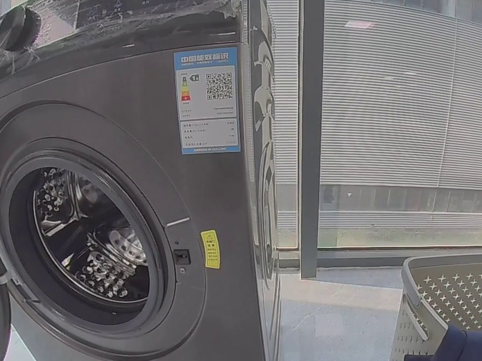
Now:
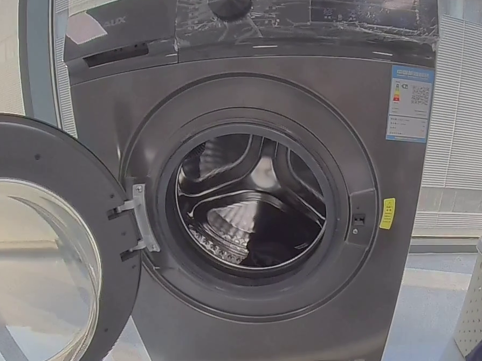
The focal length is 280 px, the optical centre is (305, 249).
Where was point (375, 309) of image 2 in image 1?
[239, 357]
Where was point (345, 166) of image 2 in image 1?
[149, 192]
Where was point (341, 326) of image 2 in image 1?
out of view
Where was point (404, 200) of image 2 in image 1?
[229, 231]
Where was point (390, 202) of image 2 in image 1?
[210, 235]
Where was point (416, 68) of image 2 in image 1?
[206, 50]
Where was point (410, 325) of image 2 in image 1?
[339, 357]
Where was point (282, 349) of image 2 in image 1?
out of view
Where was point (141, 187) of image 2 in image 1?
out of view
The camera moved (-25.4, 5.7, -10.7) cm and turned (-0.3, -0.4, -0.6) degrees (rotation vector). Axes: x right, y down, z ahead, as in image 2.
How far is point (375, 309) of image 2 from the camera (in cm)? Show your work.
Same point in image 1: (239, 357)
Lens distortion: too large to triangulate
Depth by eye ≈ 55.6 cm
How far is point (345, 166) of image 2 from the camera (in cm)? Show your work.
Same point in image 1: (149, 192)
Lens distortion: too large to triangulate
Depth by eye ≈ 42.5 cm
